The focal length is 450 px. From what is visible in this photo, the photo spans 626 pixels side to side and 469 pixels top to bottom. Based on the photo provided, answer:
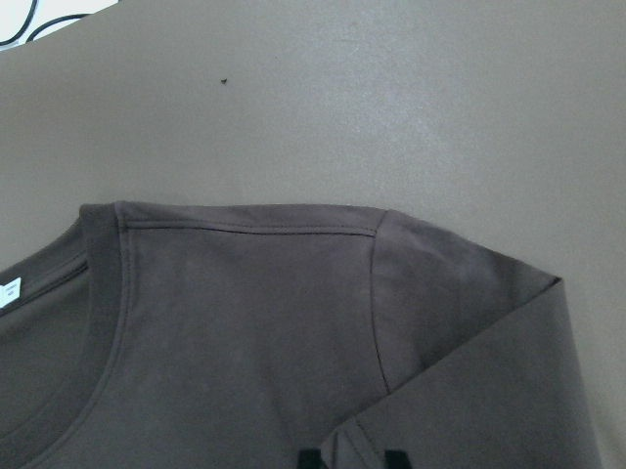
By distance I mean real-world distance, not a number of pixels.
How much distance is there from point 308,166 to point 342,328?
0.083 m

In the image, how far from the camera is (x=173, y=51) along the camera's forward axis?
257mm

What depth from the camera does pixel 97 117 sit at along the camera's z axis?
25.4 cm

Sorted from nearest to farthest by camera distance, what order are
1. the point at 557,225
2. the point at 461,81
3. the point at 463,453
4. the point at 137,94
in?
the point at 463,453 → the point at 557,225 → the point at 461,81 → the point at 137,94

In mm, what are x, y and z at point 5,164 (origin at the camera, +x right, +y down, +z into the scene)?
(-175, -39, 255)

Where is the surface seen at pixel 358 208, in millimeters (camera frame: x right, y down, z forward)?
(22, -12, 220)

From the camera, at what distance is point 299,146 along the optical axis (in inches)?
9.16

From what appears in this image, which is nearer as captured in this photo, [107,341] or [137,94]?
[107,341]

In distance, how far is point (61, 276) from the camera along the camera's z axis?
0.233 metres

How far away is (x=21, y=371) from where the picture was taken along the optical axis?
225mm

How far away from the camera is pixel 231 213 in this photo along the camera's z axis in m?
0.229

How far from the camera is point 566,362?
19.0cm

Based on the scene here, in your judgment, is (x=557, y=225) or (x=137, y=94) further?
(x=137, y=94)

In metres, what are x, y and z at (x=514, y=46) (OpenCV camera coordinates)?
(0.101, -0.095, 0.229)

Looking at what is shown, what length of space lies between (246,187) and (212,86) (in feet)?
0.206

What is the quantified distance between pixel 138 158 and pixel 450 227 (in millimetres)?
166

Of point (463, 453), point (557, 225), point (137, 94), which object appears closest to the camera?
point (463, 453)

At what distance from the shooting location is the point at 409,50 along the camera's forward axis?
0.775 feet

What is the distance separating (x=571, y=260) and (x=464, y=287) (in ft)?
0.162

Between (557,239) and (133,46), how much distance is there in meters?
0.248

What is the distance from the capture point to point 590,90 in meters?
0.218

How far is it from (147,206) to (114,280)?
4.1 cm
